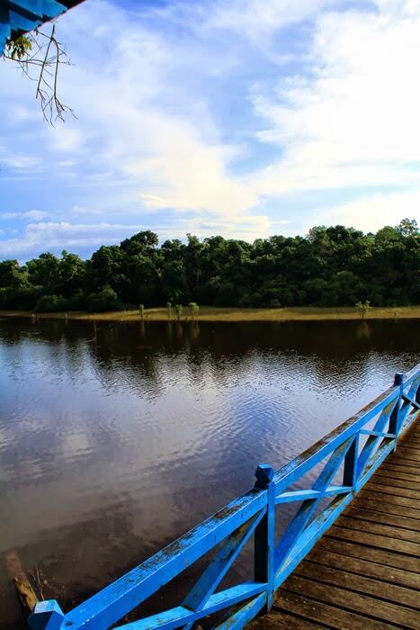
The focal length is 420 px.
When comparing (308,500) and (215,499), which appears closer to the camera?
(308,500)

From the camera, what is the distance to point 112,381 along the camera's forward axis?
24734mm

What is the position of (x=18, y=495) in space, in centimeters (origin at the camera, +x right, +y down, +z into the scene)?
(-553, 520, 1219)

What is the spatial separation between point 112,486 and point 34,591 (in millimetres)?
4239

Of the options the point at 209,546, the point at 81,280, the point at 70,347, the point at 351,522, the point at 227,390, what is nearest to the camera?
the point at 209,546

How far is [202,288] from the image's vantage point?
2495 inches

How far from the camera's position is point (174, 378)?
25109 millimetres

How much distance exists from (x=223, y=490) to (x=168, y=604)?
4362 mm

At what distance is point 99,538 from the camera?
10.1m

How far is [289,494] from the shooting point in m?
3.22

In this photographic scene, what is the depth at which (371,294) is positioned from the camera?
52.1 meters

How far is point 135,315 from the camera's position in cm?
6059

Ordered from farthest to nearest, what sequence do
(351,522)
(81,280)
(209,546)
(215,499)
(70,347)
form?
(81,280) > (70,347) > (215,499) > (351,522) > (209,546)

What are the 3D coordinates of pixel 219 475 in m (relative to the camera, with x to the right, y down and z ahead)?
(0.30, 4.91, 12.91)

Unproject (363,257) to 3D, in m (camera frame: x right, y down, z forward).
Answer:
(20.48, -7.60, 56.25)

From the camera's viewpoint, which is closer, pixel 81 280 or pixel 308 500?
pixel 308 500

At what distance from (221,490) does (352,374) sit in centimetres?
1440

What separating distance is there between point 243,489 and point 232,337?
94.8 feet

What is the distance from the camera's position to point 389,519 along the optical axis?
441cm

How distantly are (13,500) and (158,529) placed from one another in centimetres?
453

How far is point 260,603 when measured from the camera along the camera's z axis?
3051mm

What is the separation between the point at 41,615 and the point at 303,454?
2.59m

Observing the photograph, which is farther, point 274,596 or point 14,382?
point 14,382
